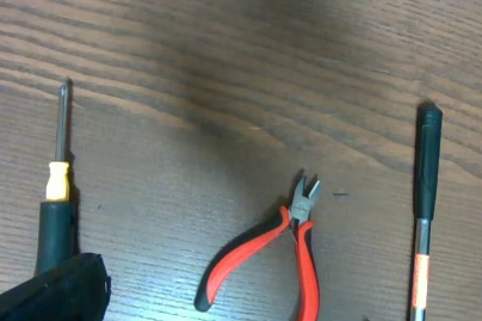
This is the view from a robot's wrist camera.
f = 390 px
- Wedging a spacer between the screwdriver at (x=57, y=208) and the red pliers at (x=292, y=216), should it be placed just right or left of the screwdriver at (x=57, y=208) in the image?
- Right.
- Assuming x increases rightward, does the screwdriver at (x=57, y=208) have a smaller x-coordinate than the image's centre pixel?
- Yes.
